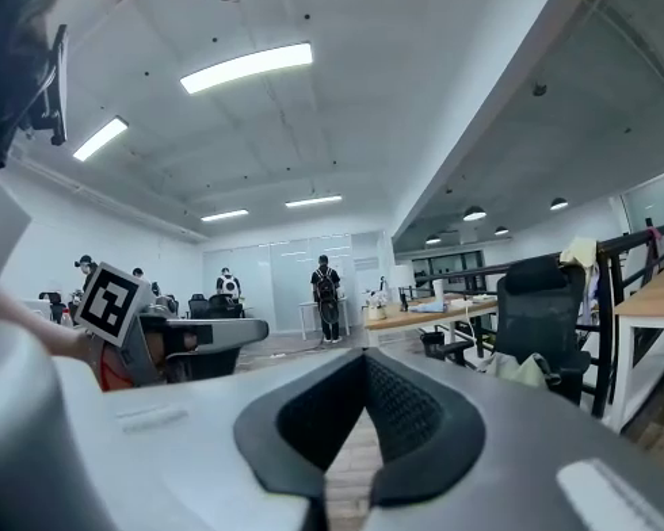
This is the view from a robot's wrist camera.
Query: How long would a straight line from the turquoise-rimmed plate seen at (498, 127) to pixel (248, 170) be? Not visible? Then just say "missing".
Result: missing
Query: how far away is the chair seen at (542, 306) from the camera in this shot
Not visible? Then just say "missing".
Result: 69.4 centimeters
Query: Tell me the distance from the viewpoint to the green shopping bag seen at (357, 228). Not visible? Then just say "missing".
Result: missing
